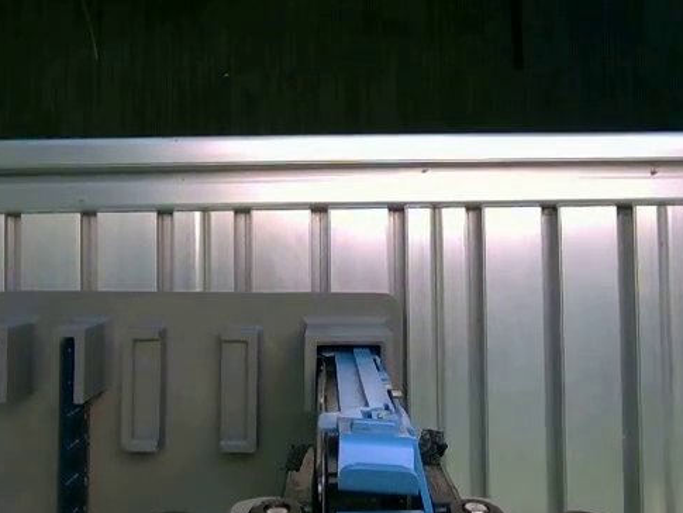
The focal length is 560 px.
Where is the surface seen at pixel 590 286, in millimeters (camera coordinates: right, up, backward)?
(129, -15, -291)

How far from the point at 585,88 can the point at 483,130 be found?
22.2cm

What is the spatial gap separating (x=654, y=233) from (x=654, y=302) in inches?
1.41

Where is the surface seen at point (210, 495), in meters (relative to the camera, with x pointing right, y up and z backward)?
(-0.065, -0.117, -0.277)

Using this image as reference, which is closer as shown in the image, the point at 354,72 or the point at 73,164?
the point at 73,164

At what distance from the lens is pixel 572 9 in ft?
3.587

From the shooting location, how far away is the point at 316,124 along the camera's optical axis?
3.517 ft

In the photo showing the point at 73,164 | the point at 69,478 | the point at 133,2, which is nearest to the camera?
the point at 69,478

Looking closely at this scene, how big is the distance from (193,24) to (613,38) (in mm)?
835

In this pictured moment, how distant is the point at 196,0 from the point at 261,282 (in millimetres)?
967

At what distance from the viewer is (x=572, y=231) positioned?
29.0cm

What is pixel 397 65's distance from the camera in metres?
1.078

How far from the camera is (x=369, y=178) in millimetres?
287

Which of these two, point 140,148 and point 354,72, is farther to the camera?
point 354,72

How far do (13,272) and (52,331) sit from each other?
40mm

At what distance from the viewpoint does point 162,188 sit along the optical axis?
283 millimetres

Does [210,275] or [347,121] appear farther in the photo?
[347,121]

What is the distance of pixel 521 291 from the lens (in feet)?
0.952

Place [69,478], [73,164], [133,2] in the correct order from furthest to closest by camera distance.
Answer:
[133,2], [73,164], [69,478]

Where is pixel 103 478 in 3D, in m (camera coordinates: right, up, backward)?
(-0.118, -0.110, -0.276)

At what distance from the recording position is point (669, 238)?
11.47 inches

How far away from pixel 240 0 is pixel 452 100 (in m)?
0.463

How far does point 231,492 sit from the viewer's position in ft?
0.909
